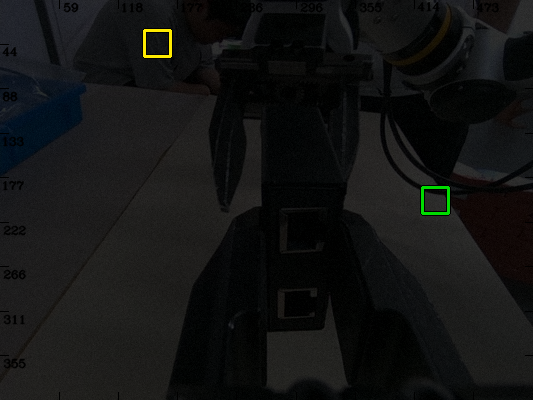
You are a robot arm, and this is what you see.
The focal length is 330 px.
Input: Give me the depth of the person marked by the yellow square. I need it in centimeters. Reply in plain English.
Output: The estimated depth of the person marked by the yellow square from the camera is 97.7 cm.
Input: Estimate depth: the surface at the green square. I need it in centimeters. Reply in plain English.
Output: The distance between the lens and the surface at the green square is 42.6 cm.
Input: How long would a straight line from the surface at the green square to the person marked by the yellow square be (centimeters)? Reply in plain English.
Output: The straight-line distance between the surface at the green square and the person marked by the yellow square is 91.0 cm.
